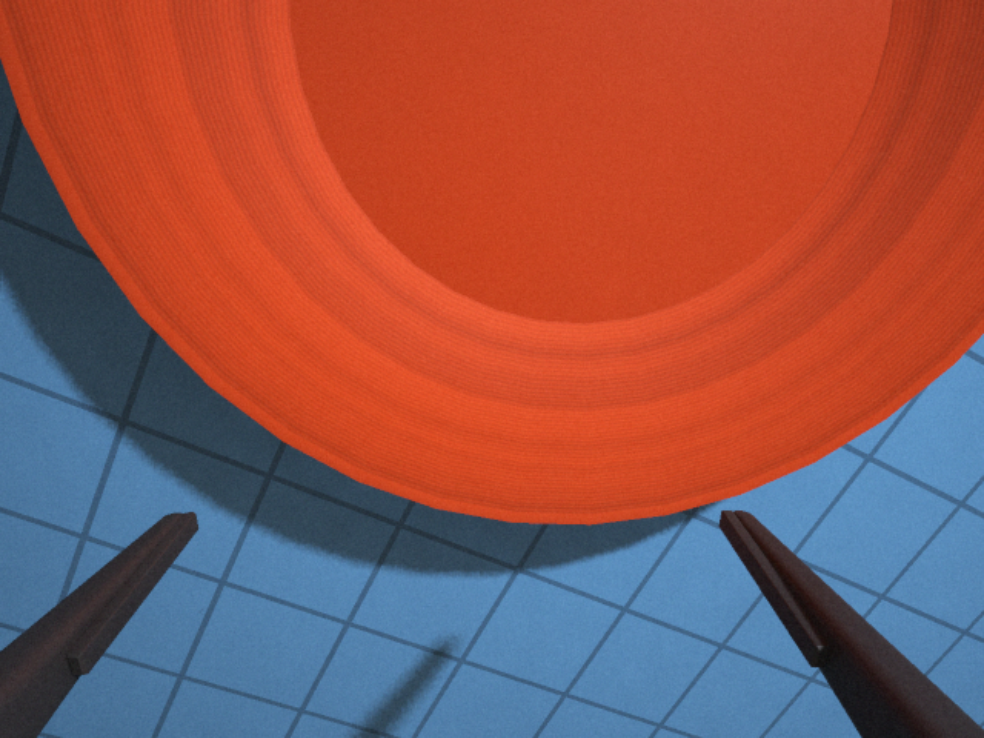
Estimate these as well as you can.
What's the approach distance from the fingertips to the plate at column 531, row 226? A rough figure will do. Around 5 cm forward.
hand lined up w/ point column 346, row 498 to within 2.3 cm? no
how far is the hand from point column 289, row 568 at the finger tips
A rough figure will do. Around 9 cm to point column 289, row 568.
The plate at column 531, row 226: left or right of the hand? Confirmed: right.
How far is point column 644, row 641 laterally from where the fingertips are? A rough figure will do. Probably 6 cm right.
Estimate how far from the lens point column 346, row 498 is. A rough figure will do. Roughly 17 cm from the viewpoint.
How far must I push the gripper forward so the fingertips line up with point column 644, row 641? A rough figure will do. 5 cm in the pointing direction.
